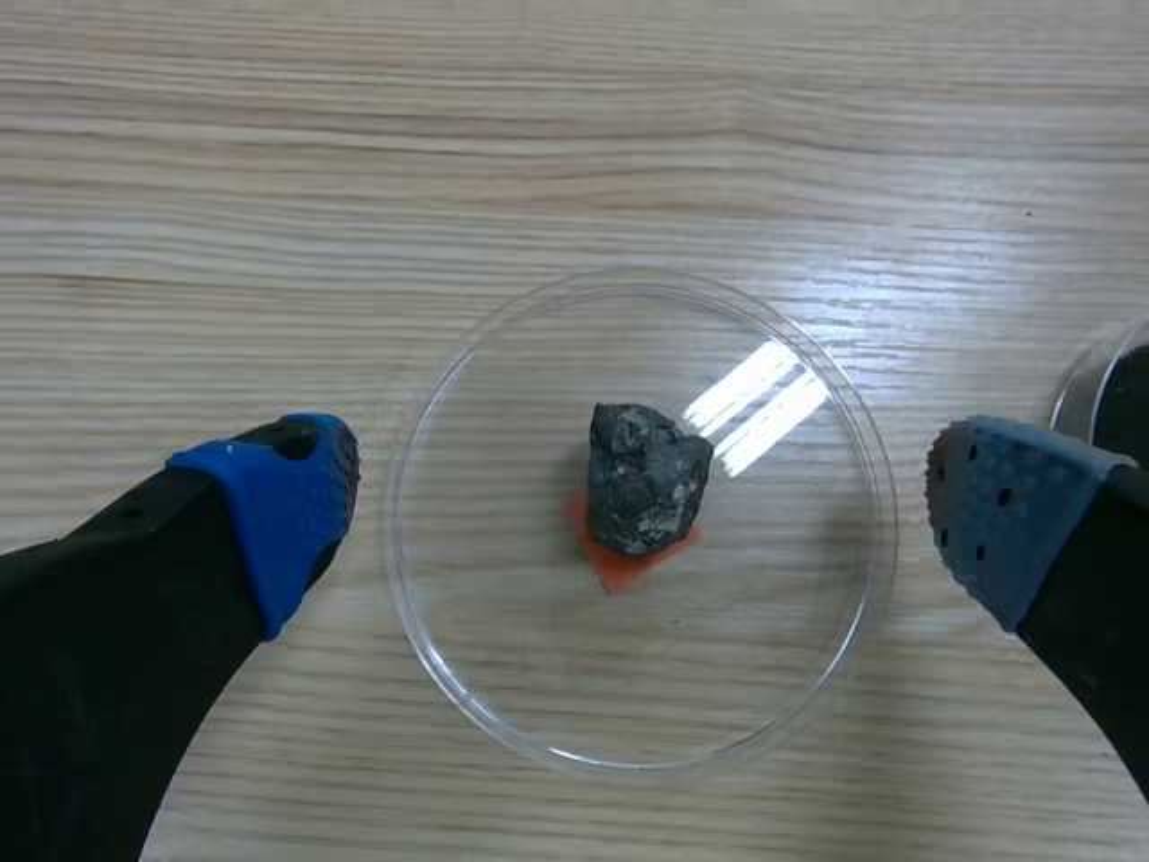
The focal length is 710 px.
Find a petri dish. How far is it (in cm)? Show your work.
Location: (688, 672)
Opposite edges: (516, 750), (758, 302)
Size in the image = sqrt((758 - 516)^2 + (750 - 302)^2) = 509 px
Physical size ≈ 10.1 cm
Depth = focal length * physical size / size in the image = 710 * 10.1 / 509 = 14.1 cm
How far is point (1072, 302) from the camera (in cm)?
14.8
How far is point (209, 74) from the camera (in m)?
0.16
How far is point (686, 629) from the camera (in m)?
0.14
